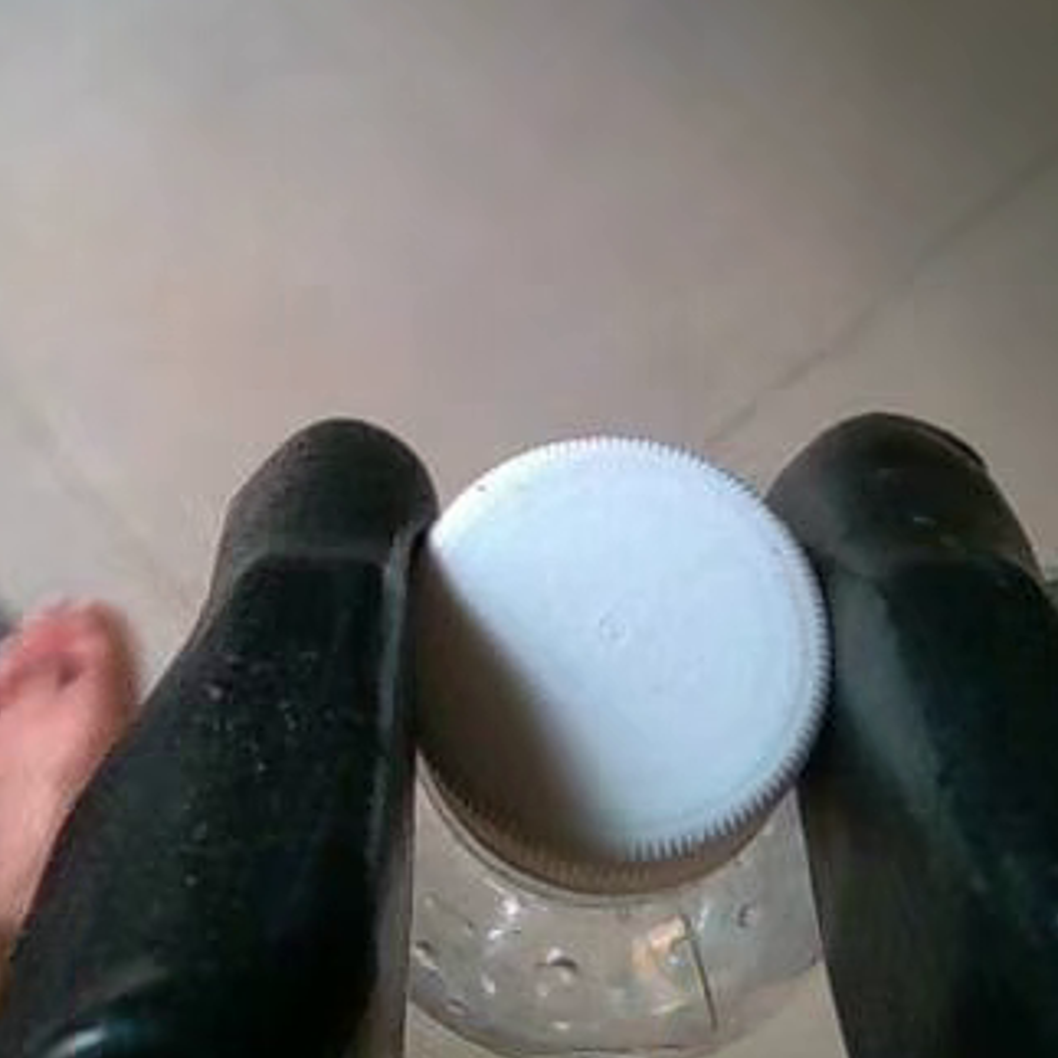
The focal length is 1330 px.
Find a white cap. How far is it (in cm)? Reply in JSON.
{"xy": [620, 630], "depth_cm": 8.1}
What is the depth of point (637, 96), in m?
0.64
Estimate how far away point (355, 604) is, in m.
0.07
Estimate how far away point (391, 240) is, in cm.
66.7
